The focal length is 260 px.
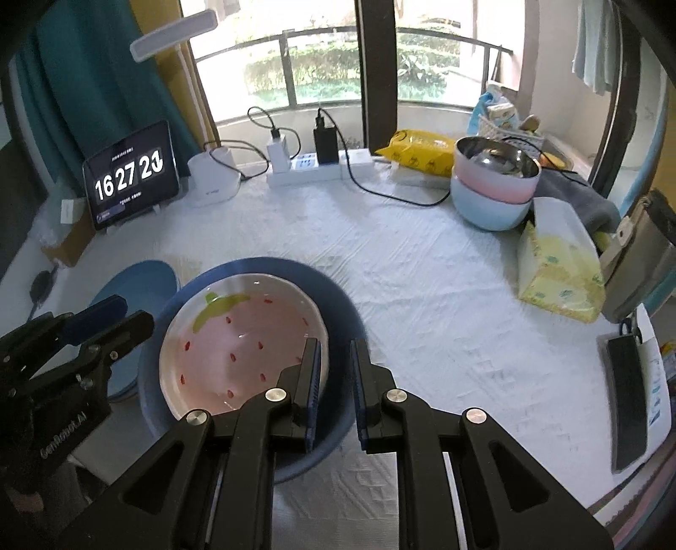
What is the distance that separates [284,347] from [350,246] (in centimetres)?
16.6

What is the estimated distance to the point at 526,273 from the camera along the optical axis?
229 mm

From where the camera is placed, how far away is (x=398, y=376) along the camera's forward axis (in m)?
0.21

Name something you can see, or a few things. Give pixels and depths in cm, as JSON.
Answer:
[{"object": "light blue plate", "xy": [140, 283], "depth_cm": 28.7}, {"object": "tissue pack", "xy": [557, 270], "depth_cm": 20.0}, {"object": "dark blue plate", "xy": [338, 305], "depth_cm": 16.8}]

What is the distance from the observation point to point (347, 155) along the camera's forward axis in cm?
42.8

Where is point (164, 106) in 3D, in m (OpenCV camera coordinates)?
(-0.327, -0.327, 0.341)

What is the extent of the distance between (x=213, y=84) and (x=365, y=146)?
1.75m

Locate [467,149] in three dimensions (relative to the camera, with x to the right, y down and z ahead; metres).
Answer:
(0.180, -0.172, 0.289)

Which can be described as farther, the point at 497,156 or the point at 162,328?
the point at 497,156

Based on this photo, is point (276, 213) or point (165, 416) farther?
point (276, 213)

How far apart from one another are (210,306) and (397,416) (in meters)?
0.17

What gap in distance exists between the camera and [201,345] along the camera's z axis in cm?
18.1

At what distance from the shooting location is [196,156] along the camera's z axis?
1.376ft

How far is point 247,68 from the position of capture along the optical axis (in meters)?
1.36

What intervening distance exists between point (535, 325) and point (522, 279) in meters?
0.05

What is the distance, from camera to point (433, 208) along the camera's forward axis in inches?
14.00

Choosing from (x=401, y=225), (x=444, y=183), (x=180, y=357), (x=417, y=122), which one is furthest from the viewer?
(x=417, y=122)

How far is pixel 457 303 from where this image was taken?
25.0cm
